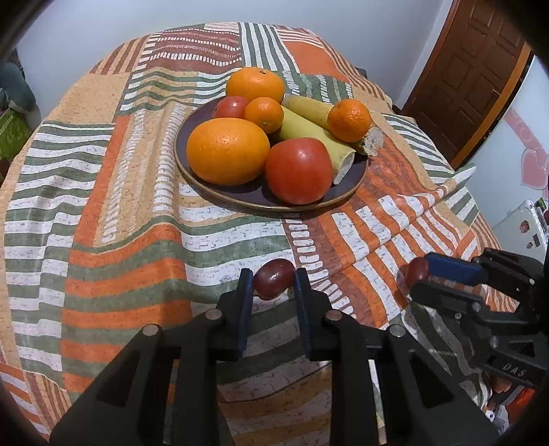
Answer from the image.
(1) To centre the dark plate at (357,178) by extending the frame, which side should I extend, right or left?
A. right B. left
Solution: A. right
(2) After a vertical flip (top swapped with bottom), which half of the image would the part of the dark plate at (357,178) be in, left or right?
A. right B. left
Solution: A. right
